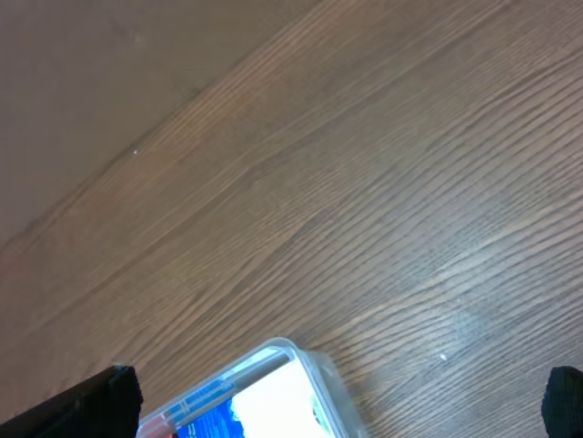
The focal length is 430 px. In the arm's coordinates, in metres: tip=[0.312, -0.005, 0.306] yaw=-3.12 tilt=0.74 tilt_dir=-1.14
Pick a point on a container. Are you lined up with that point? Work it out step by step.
Container: pixel (277, 353)
Going straight down, the gripper lands at: (456, 351)
Offset right in the picture ~ -0.152 m
Offset up in the picture ~ -0.002 m
Picture right, in the arm's axes = (cos(yaw), sin(yaw)) = (cos(-3.12), sin(-3.12)) = (-1.000, -0.022)
Picture up, in the arm's axes = (-sin(yaw), cos(yaw)) = (0.022, -1.000)
Move = offset right * picture right + offset up * picture up = -0.152 * (-1.000, -0.022) + (-0.002) * (0.022, -1.000) = (0.152, 0.005) m
Goal = tip + move = (0.312, -0.005) + (0.152, 0.005) = (0.464, 0.000) m
Distance to move = sqrt(0.152**2 + 0.005**2) = 0.152 m
Lined up (within 0.02 m)? 0.152 >= 0.02, so no
